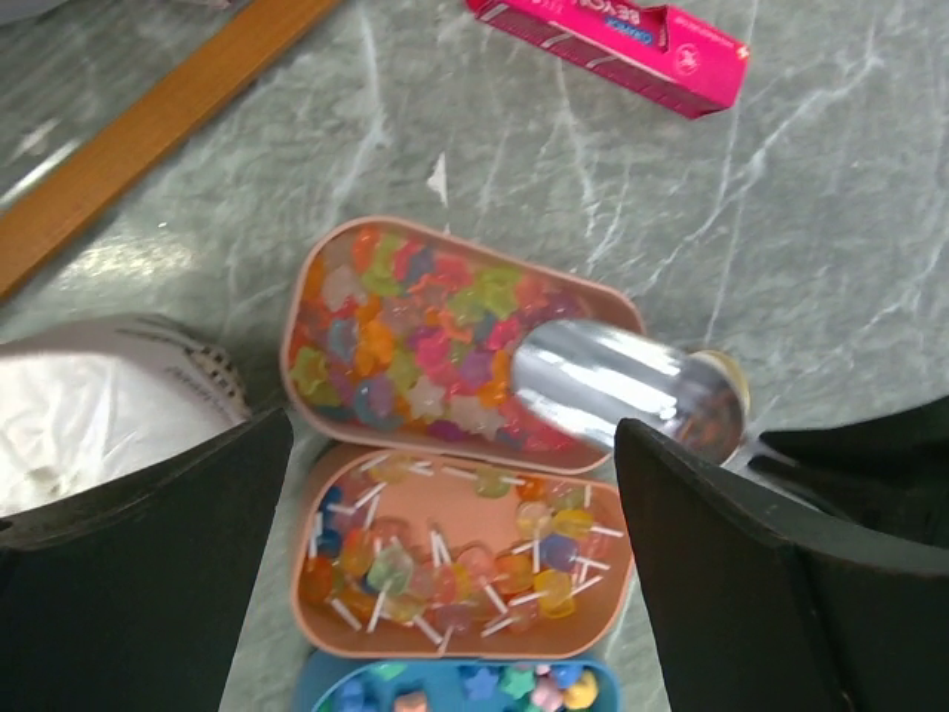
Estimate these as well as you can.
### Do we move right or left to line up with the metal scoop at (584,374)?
Right

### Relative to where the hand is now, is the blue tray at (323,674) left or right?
Left

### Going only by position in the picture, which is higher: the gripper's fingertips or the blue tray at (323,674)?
The gripper's fingertips

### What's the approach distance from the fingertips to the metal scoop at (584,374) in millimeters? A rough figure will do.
About 93 mm

